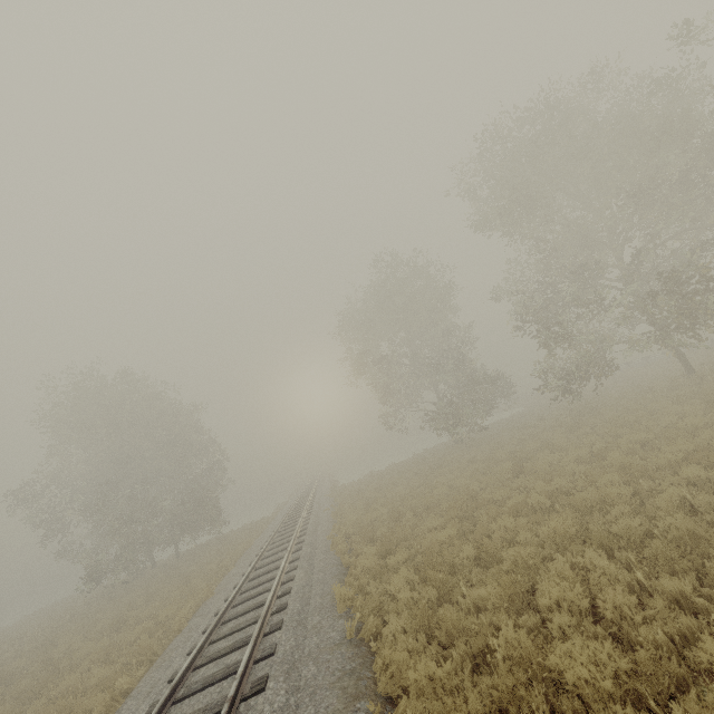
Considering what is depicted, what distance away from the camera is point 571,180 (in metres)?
22.9

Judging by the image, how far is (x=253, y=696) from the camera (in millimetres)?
5891

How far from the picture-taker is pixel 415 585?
26.9 feet

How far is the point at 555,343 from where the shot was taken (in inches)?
750

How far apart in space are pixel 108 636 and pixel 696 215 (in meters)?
34.1

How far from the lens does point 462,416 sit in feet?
84.0

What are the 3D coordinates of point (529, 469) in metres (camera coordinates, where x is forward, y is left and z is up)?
(14.02, -6.77, -4.40)

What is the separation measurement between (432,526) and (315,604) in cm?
489

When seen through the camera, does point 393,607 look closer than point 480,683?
No

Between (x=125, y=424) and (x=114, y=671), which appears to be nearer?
(x=114, y=671)

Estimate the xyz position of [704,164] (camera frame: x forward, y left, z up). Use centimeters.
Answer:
(1466, -1427, 790)

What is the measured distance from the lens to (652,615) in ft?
16.2

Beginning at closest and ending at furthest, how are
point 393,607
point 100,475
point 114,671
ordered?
point 393,607 → point 114,671 → point 100,475

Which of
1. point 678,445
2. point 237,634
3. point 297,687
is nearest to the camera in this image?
point 297,687

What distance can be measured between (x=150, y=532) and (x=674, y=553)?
112ft

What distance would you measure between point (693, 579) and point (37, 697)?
17.7 meters

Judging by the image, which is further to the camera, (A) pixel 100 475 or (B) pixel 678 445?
(A) pixel 100 475

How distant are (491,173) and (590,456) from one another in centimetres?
1713

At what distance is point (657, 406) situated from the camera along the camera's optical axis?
15.0 metres

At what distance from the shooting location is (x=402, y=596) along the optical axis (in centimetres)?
742

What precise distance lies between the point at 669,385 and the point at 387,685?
2027cm

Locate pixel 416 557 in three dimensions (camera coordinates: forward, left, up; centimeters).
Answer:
(1086, -182, -609)

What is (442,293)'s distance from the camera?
30.8 metres
